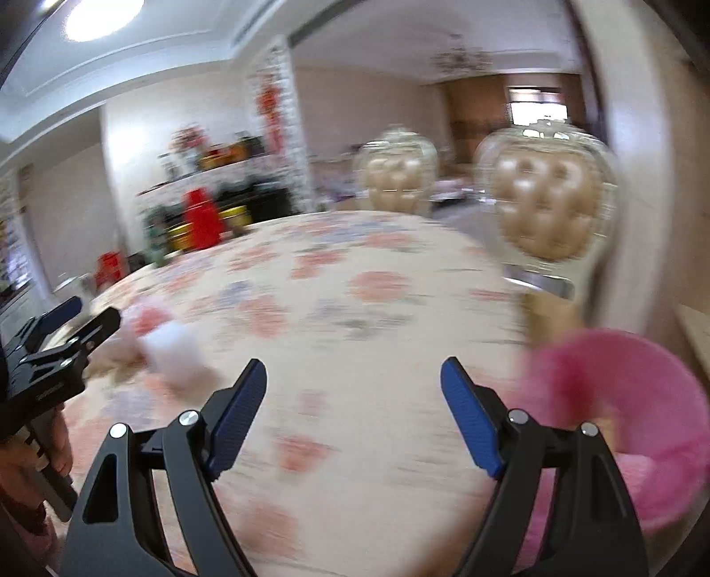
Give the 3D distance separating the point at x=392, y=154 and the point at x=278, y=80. 187.4 cm
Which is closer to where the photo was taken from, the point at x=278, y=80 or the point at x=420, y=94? the point at x=278, y=80
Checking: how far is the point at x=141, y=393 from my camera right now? 26.3 cm
